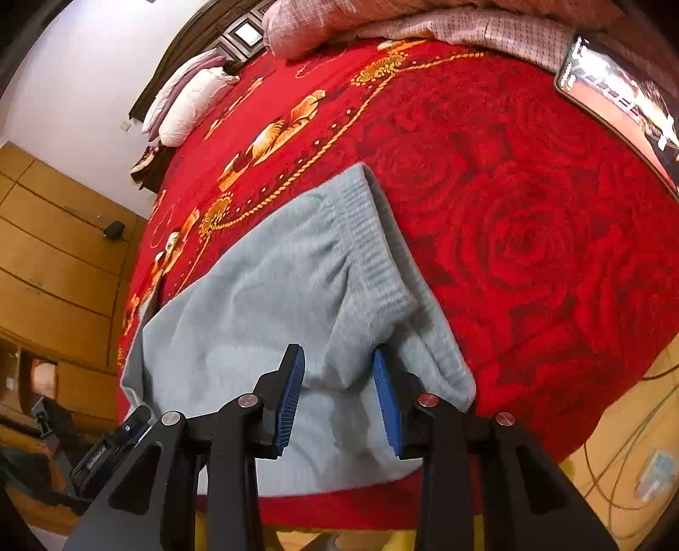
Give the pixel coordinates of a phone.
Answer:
[615, 88]

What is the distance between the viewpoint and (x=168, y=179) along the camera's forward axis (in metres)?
0.930

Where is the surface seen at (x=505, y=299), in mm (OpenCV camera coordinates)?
(78, 7, 106)

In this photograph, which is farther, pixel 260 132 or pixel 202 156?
pixel 202 156

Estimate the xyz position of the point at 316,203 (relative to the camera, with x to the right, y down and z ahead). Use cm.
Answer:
(-1.5, -5.0, 15.8)

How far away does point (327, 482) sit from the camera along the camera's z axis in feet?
0.389

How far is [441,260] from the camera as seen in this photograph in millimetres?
131

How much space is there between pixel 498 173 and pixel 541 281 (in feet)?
0.228

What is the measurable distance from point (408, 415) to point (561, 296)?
0.091 metres

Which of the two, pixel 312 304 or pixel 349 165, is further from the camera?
pixel 349 165

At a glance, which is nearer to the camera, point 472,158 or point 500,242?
point 500,242

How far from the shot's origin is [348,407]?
0.126 metres

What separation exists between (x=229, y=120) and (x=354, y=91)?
534 mm

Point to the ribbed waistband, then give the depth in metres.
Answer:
(373, 253), 0.123 metres

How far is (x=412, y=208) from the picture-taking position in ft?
0.494

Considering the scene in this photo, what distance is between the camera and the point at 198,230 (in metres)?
0.342

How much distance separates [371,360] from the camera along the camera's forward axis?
12.1cm

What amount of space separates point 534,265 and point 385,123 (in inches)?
6.49

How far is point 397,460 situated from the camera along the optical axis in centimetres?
10.4
